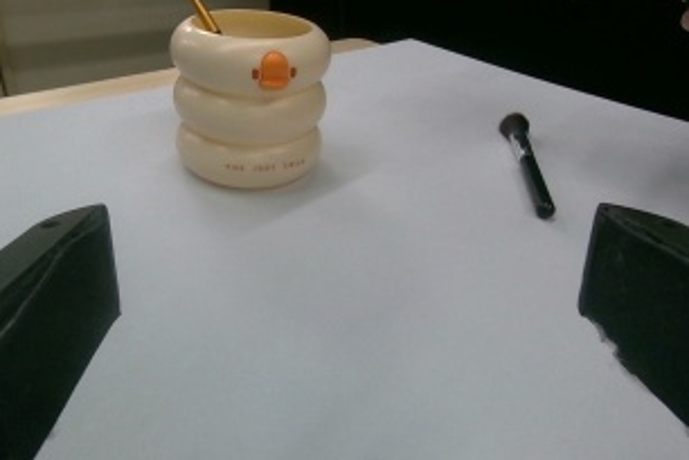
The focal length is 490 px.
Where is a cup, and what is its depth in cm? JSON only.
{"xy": [253, 68], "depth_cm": 27.5}
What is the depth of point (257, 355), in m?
0.21
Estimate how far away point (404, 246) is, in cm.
28.4
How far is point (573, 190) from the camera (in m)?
0.36
